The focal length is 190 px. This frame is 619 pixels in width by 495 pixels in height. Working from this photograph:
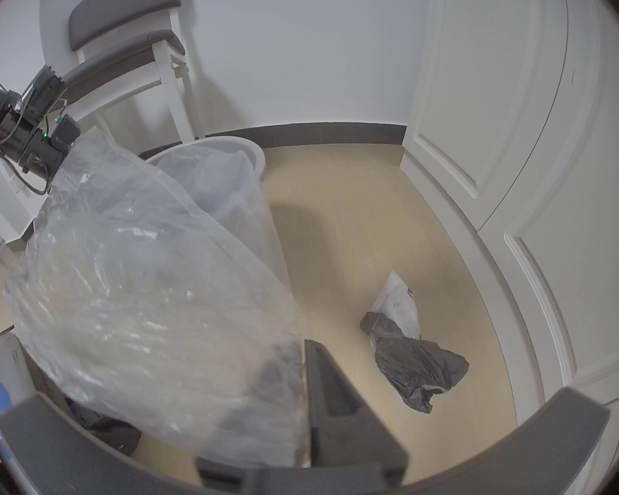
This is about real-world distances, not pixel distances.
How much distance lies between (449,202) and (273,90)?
26.65 inches

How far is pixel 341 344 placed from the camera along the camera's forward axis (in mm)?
295

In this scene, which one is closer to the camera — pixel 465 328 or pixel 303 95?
pixel 465 328

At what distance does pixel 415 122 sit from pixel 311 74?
39.4cm

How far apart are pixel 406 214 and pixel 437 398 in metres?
0.430

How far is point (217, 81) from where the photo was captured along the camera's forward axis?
0.490 m

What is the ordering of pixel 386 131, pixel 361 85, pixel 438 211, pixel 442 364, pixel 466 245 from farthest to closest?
pixel 386 131 → pixel 361 85 → pixel 438 211 → pixel 466 245 → pixel 442 364

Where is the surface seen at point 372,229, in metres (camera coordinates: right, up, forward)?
(0.154, 0.043, 0.452)

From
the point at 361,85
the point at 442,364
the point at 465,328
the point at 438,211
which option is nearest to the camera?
the point at 442,364

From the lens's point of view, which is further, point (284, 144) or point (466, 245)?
point (284, 144)

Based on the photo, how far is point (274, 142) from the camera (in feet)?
2.364

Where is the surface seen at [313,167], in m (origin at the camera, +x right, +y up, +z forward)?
(0.017, 0.277, 0.629)

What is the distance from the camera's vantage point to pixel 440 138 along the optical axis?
1.286 ft

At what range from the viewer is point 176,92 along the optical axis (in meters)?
0.239

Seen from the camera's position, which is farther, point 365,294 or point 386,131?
point 386,131

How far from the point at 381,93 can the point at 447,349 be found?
33.24 inches

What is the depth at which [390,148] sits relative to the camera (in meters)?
0.752

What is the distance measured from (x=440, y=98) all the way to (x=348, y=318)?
22.06 inches

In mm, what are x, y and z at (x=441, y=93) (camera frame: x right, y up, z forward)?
(335, 379, 334)

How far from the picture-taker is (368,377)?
26.1 centimetres

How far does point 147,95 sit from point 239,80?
367mm

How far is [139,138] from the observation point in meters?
0.558

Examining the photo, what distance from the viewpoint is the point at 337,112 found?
653 millimetres
